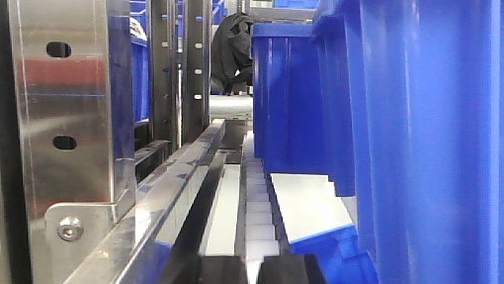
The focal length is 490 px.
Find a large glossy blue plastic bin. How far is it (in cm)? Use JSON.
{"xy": [288, 96], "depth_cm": 54.3}
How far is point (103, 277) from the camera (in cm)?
23.2
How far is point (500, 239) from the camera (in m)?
0.193
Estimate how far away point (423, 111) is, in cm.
19.0
